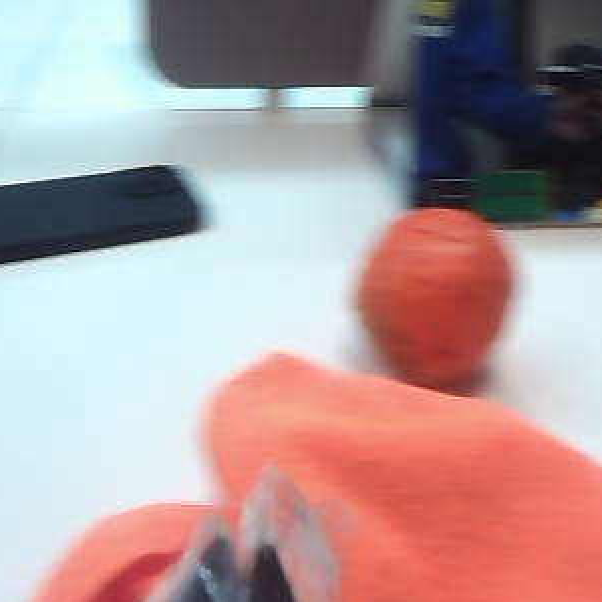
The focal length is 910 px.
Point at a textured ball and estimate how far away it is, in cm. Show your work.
Location: (433, 298)
Endpoints: (363, 272), (503, 318)
Span in pixels = √((503 − 363)² + (318 − 272)²) = 147 px
Actual span ≈ 6.0 cm
Distance = focal length × actual span ÷ span in pixels = 910 × 6.0 ÷ 147 = 37.1 cm
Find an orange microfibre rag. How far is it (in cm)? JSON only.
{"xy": [504, 566], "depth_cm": 26.7}
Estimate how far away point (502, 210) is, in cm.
54.4
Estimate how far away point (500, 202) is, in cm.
54.3
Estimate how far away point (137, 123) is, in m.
0.684
